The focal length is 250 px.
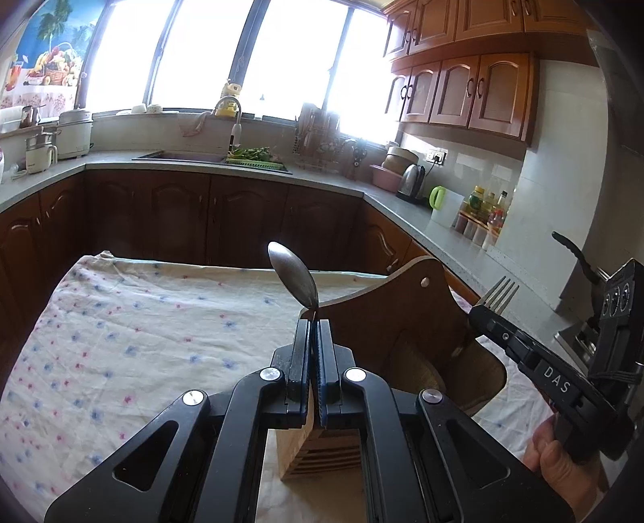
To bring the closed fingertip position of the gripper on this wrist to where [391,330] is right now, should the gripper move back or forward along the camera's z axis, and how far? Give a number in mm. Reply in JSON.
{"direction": "forward", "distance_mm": 21}

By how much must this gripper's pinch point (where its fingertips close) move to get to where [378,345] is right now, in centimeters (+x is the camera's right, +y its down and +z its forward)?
(4.6, 1.9, 2.3)

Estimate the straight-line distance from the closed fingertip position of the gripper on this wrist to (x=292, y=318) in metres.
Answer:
0.21

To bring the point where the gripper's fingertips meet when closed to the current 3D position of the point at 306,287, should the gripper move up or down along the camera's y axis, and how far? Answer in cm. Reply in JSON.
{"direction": "up", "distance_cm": 2.3}

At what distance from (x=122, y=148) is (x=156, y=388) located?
175.6cm

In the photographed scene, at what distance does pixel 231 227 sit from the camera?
1.11 meters

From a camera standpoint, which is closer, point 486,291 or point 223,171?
point 486,291

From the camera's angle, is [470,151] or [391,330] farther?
[470,151]

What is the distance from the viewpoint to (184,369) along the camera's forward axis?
21.9 cm

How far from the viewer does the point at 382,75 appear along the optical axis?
4.675 ft

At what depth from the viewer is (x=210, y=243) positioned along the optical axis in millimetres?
1126

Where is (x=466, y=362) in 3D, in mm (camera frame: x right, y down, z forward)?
(124, 78, 157)

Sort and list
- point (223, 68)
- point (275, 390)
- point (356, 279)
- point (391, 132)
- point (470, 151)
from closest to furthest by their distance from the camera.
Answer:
point (275, 390) → point (356, 279) → point (470, 151) → point (223, 68) → point (391, 132)

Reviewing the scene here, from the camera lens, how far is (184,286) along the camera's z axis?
335 millimetres

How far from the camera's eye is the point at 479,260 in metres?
0.66

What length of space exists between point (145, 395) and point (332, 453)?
183 millimetres

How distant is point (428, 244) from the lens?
27.20 inches

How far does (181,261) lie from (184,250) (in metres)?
0.06

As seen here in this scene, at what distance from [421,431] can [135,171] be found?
1242 millimetres

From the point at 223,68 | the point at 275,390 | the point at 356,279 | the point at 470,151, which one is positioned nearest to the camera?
the point at 275,390

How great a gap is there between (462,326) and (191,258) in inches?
47.50

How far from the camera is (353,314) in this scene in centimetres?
14.2

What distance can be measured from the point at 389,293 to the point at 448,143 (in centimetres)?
156.7

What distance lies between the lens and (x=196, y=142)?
4.306 feet

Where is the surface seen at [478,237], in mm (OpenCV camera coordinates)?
(686, -106, 840)

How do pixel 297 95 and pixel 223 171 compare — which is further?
pixel 297 95

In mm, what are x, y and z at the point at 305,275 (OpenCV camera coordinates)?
(-2, 6, 124)
